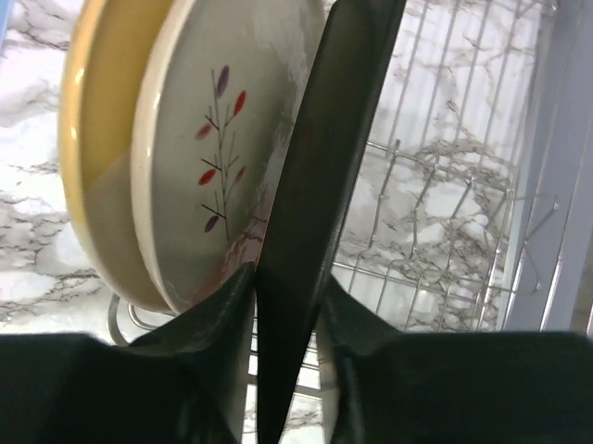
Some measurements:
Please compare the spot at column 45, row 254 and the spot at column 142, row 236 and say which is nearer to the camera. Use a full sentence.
In the depth comparison of the spot at column 45, row 254 and the spot at column 142, row 236, the closer one is the spot at column 142, row 236.
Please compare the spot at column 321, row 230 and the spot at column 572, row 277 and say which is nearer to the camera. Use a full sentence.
In the depth comparison of the spot at column 321, row 230 and the spot at column 572, row 277, the closer one is the spot at column 321, row 230.
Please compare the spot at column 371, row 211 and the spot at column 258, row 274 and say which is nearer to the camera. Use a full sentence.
In the depth comparison of the spot at column 371, row 211 and the spot at column 258, row 274, the closer one is the spot at column 258, row 274.
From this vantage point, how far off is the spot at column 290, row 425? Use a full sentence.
The spot at column 290, row 425 sits 32.6 centimetres from the camera.
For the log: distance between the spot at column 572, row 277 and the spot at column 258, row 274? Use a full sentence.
The real-world distance between the spot at column 572, row 277 and the spot at column 258, row 274 is approximately 33.2 centimetres.
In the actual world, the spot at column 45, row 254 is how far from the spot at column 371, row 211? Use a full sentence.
The spot at column 371, row 211 lies at a distance from the spot at column 45, row 254 of about 28.3 centimetres.
